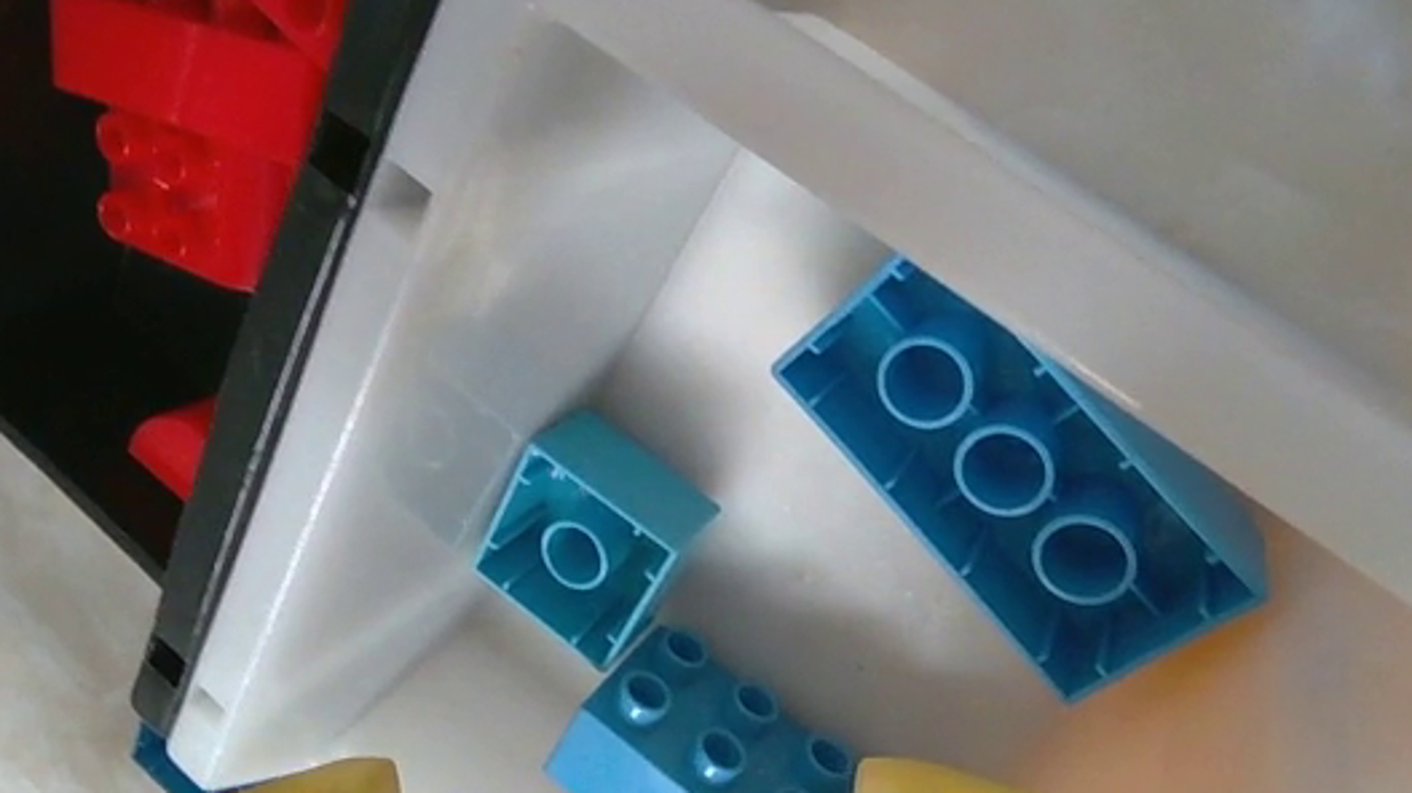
Prompt: Would turning the camera right reduce the error in centring the blue lego @ <1099, 545>?
Response: yes

Prompt: Suppose the blue brick @ <596, 526> is rotated so it points at the red lego @ <172, 49>. Does it then point right or left in the camera's view?
Response: left

Prompt: Which way does the red lego @ <172, 49> slide in the picture if it's pulled away from the blue lego @ <1099, 545>, right or left?
Response: left

